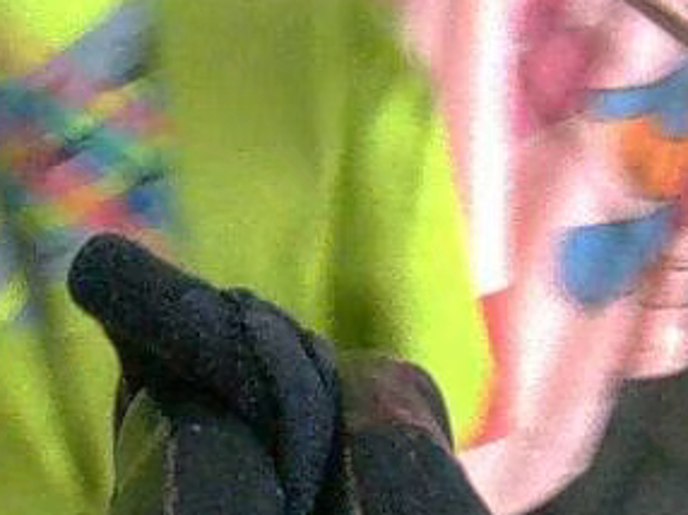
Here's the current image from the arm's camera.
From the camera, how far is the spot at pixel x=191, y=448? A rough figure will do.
I'd estimate 67 mm.

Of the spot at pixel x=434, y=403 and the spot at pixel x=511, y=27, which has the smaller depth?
The spot at pixel x=434, y=403.

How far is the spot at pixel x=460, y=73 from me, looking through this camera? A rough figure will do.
I'd estimate 535 mm.

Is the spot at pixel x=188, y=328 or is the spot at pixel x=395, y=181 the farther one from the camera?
The spot at pixel x=395, y=181 is deeper.

